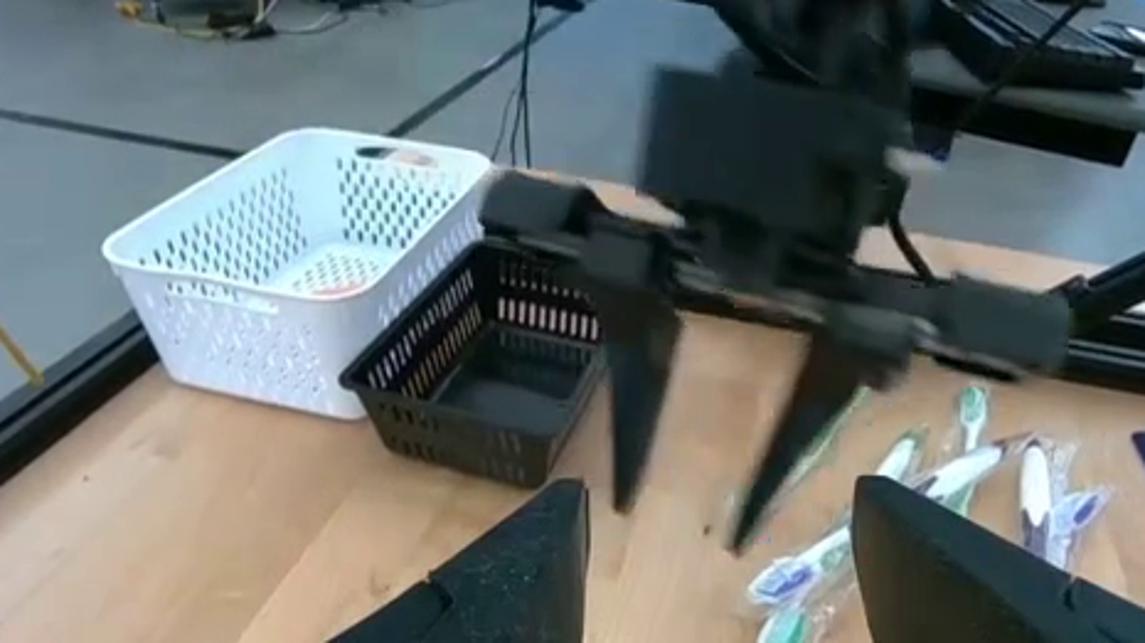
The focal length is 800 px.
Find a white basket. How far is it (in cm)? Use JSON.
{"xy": [272, 267], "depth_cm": 52.5}
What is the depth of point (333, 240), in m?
0.567
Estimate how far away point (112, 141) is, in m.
2.696
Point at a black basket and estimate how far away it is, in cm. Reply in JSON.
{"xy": [474, 380], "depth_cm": 46.7}
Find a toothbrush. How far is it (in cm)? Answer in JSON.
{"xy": [971, 397], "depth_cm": 47.2}
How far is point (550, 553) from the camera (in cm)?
8.2
